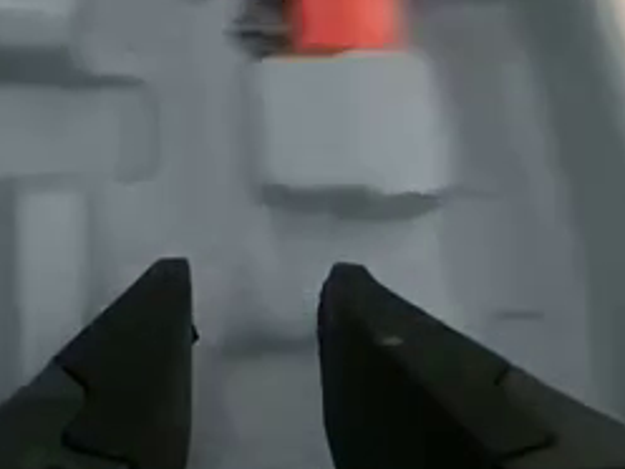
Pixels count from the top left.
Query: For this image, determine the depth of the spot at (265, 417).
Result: Somewhere near 0.116 m.
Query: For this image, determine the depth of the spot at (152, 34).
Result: Somewhere near 0.125 m.
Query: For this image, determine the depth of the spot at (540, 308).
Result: Somewhere near 0.138 m.
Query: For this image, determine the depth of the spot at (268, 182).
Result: Somewhere near 0.120 m.
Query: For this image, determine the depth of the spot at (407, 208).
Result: Somewhere near 0.127 m.
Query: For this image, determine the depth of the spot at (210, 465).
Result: Somewhere near 0.112 m.
